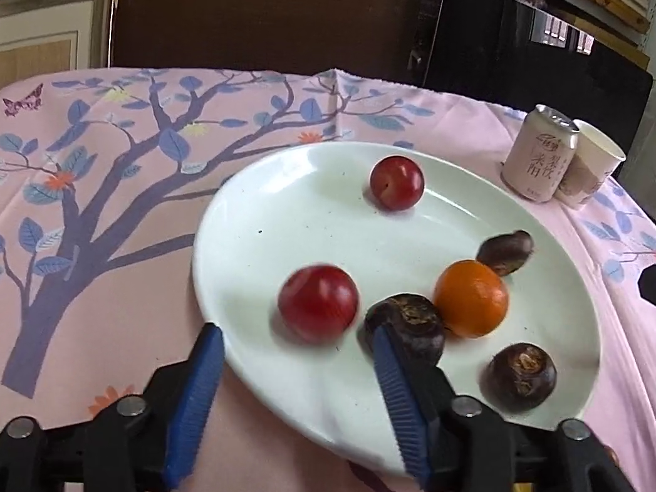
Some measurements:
Drawing a vertical line through the dark chestnut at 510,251, how many of the red tomato at 319,299 and the dark chestnut lie strictly to its right in the picture: one or none?
Answer:
None
Working rightmost-first in the camera view, which should be grasped before the other, the dark chestnut or the red tomato at 319,299?
Answer:
The dark chestnut
